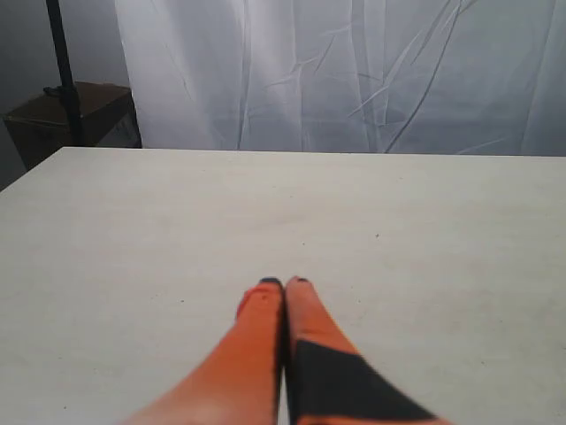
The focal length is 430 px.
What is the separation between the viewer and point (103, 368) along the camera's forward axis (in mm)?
336

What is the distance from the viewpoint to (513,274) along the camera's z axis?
42.7 cm

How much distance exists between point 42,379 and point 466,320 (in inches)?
13.44

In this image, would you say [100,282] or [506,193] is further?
[506,193]

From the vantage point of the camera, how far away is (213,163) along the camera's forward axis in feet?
2.148

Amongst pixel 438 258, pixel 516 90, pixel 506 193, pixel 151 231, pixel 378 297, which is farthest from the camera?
pixel 516 90

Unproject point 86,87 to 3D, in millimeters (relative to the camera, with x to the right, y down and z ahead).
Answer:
(-456, -246, 1024)

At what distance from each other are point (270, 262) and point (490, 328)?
0.677 ft

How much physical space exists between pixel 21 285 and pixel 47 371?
12.0 centimetres

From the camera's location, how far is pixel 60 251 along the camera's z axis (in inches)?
18.34

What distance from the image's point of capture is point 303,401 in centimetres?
6.9

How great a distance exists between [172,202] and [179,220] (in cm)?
4.4

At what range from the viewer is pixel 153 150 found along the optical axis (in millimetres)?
700

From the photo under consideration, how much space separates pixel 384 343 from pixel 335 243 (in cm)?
14.1

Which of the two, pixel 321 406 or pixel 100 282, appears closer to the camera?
pixel 321 406

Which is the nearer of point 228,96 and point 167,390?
point 167,390

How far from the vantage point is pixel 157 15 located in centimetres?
73.1

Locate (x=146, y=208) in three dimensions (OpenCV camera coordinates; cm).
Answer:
(-16.8, 1.9, 54.2)

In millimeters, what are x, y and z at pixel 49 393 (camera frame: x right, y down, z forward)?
(-168, 145, 318)

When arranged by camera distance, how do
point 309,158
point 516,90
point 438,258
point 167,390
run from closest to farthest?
point 167,390 < point 438,258 < point 309,158 < point 516,90

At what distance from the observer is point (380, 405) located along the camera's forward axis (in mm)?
65

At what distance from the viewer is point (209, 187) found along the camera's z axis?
0.588m

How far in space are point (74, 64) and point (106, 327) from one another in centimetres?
80.0
